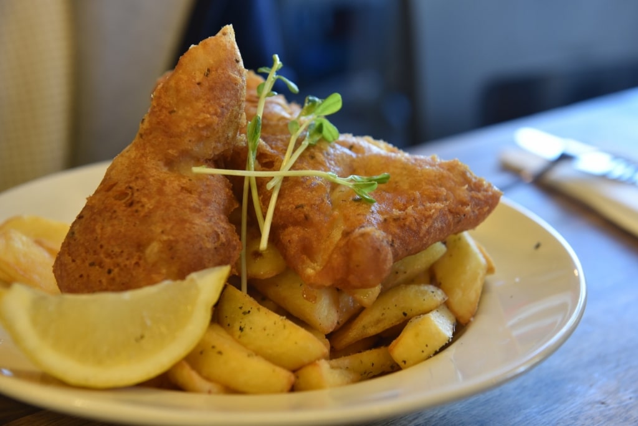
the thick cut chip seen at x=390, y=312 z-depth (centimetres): 41
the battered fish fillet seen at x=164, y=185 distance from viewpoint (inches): 15
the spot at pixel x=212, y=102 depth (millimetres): 401
